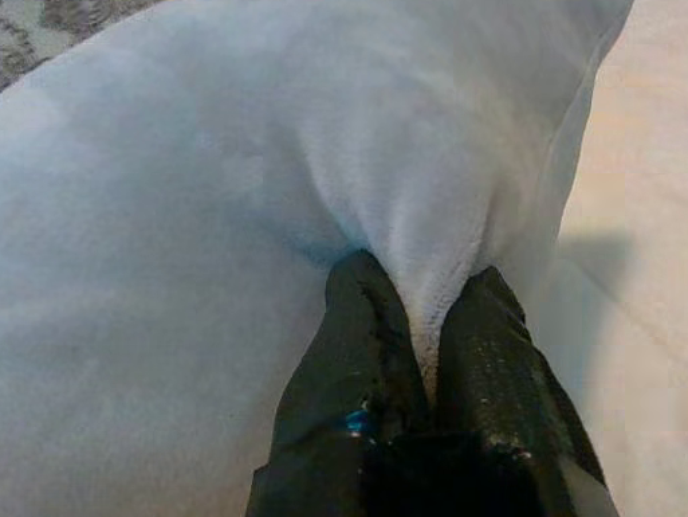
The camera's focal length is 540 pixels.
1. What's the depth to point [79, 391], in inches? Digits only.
3.7
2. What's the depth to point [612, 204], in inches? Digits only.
15.0
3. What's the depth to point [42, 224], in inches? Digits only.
4.3
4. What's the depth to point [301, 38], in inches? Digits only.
4.6
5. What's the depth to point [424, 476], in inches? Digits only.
2.5
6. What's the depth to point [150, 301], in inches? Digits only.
4.0
